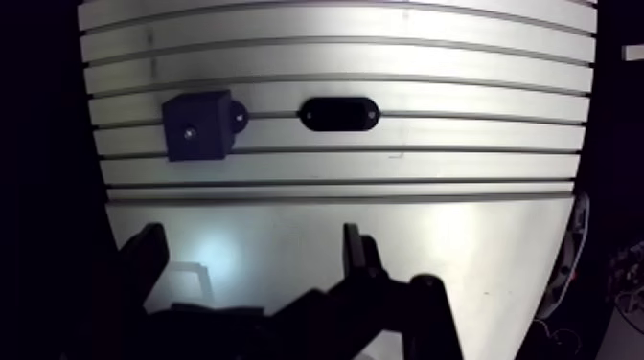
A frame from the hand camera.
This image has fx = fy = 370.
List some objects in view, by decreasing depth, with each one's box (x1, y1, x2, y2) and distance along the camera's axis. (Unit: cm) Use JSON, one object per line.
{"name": "black oval plate", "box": [298, 98, 380, 132], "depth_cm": 47.4}
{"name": "dark purple block", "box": [162, 90, 247, 161], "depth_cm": 42.2}

